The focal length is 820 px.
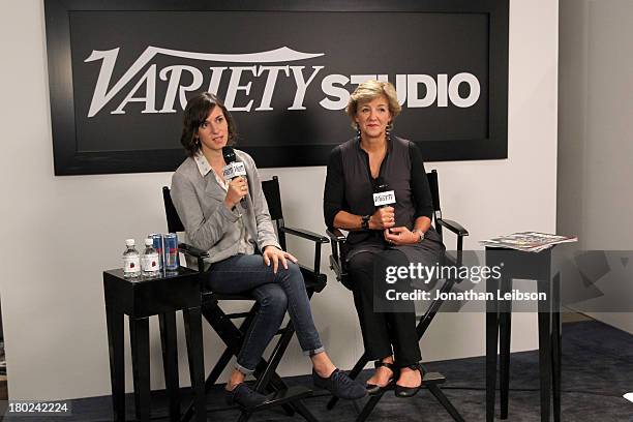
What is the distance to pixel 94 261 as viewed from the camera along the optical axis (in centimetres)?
400

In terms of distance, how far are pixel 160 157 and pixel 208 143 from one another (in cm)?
49

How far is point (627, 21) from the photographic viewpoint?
4848 millimetres

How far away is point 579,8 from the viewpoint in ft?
17.2

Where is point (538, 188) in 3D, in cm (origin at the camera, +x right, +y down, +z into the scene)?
(125, -13, 462)

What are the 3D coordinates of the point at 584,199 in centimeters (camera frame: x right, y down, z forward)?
(176, -8, 538)

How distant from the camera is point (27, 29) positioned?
3799 mm

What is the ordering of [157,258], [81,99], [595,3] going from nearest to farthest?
[157,258] < [81,99] < [595,3]

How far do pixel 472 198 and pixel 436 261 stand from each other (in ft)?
2.82

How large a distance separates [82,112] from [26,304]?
96cm

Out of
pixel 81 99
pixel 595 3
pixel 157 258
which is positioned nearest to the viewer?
pixel 157 258

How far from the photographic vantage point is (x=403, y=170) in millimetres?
3855

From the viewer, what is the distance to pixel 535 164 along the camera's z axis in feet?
15.1

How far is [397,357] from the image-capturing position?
350cm

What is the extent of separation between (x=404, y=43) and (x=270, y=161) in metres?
0.95

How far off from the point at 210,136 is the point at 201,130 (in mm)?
49

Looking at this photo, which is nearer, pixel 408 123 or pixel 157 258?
pixel 157 258

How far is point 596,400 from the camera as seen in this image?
3.84 meters

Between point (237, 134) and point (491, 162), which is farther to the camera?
point (491, 162)

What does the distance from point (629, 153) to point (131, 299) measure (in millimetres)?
3190

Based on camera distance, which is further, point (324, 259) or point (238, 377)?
point (324, 259)

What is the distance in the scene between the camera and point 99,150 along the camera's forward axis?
12.9 ft

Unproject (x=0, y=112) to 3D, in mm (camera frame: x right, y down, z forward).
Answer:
(-1466, -458, 3811)
